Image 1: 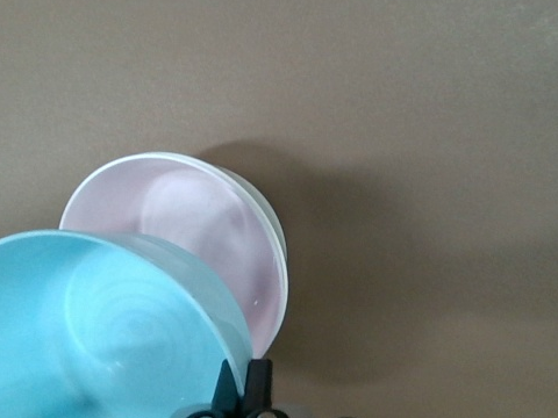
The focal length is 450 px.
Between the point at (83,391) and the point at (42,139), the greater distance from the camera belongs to the point at (42,139).
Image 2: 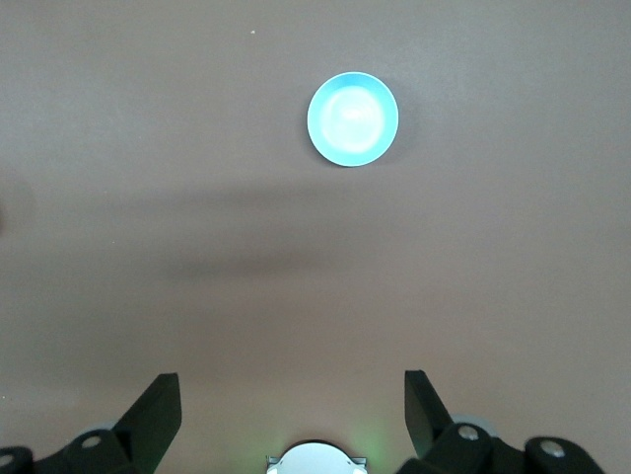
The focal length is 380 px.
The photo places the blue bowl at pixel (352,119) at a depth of 54.0 cm.
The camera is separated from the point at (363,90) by 52.7 cm.
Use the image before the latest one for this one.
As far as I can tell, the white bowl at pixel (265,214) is 22.8 cm from the camera.
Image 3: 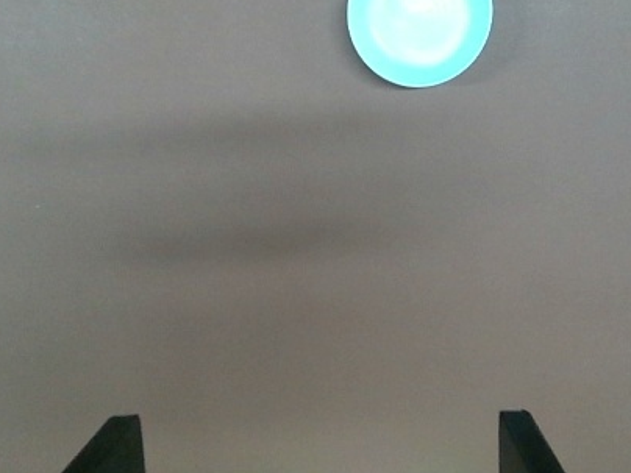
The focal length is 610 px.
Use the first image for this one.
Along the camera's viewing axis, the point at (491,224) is 22.1 cm out.
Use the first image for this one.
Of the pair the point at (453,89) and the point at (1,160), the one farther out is the point at (1,160).
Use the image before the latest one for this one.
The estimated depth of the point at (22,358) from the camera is 69.3 cm.
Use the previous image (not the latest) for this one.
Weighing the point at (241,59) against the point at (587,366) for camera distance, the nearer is the point at (241,59).
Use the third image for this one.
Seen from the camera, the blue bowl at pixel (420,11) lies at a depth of 51.9 cm.
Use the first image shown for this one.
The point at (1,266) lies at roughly 16.5 cm from the camera.
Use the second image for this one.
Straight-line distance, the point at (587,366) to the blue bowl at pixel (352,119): 55.4 cm.
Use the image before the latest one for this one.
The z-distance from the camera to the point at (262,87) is 53.7 cm.
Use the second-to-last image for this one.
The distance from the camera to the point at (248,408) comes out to 69.0 cm.
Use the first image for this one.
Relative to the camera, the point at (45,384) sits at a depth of 18.8 cm.
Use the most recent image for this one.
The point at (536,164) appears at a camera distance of 55.2 cm.
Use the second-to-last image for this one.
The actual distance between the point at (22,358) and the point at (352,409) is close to 61.0 cm.
